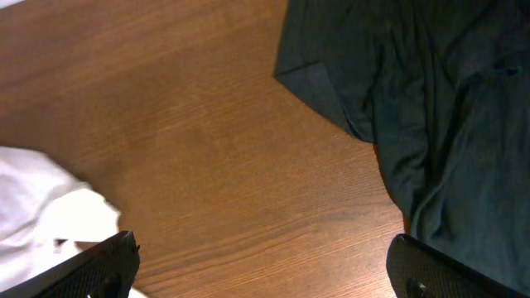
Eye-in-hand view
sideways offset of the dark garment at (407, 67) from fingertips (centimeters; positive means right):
17.4
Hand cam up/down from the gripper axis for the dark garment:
up
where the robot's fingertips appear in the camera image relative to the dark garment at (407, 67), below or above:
below
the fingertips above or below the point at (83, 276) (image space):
above
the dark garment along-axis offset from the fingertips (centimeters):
26.4
